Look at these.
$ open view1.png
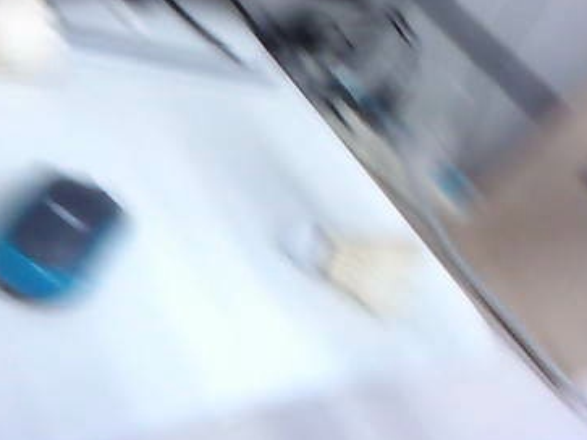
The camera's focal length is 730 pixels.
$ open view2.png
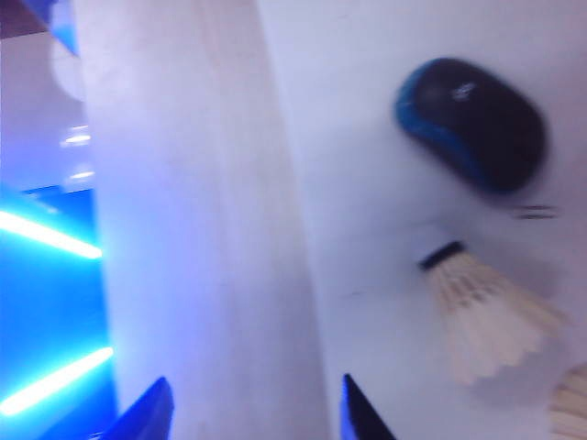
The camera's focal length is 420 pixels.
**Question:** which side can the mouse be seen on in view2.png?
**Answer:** Right.

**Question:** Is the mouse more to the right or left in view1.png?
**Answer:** Left.

